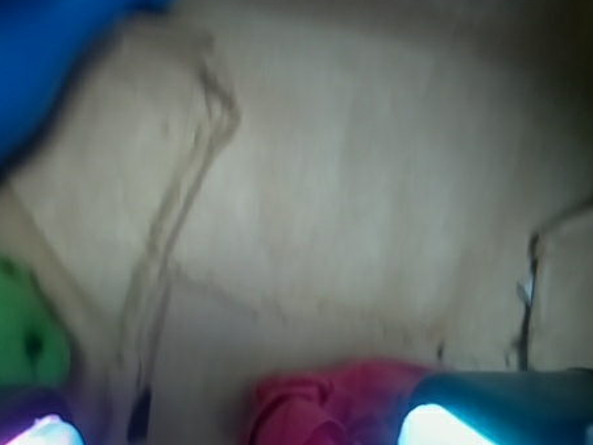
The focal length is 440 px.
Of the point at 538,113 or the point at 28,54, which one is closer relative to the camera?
the point at 28,54

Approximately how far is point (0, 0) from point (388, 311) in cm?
11.1

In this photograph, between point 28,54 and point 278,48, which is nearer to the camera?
point 28,54

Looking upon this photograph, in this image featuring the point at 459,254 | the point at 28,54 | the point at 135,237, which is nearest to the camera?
the point at 28,54

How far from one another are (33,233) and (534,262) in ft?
0.429

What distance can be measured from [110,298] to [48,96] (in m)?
0.047

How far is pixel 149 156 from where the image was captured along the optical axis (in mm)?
103

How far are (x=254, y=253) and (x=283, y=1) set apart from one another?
62mm

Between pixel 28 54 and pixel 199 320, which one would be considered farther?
pixel 199 320

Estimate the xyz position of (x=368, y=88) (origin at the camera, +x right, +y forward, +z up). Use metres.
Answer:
(0.018, 0.117, 0.034)

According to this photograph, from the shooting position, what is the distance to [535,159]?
0.127 metres

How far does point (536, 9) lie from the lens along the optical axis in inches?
4.37

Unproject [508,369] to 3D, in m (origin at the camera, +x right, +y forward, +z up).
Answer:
(0.059, 0.123, -0.040)

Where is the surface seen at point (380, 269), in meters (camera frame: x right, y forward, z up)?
(0.022, 0.116, -0.012)

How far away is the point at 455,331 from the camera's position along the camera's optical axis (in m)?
0.120

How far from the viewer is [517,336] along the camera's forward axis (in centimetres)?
12.4

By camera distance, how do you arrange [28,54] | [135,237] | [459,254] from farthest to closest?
[459,254]
[135,237]
[28,54]

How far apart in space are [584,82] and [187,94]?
0.350 feet

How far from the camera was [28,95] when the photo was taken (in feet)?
0.264

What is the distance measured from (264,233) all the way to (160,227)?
2.6 centimetres

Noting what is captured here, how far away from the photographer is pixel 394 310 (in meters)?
0.117

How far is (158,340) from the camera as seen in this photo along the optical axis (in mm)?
100

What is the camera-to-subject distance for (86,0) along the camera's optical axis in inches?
3.25
